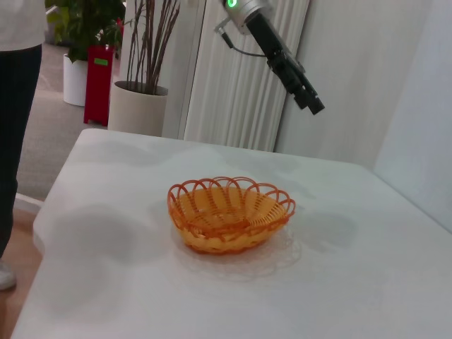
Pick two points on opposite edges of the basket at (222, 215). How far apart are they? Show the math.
Real size ≈ 14.5 cm
Edge pixels: (170, 215), (292, 215)
Apparent size = 292 - 170 = 122 px
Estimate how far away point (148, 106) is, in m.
2.494
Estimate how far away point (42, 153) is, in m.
2.635
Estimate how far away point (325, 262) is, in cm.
52.5
